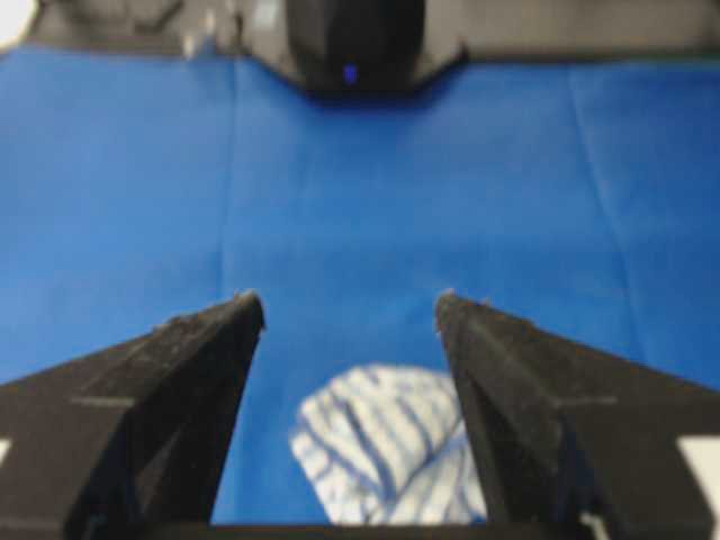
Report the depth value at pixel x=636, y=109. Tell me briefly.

613 mm from the camera.

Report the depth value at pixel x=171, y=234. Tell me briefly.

525 mm from the camera.

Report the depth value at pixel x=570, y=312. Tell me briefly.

487 mm from the camera.

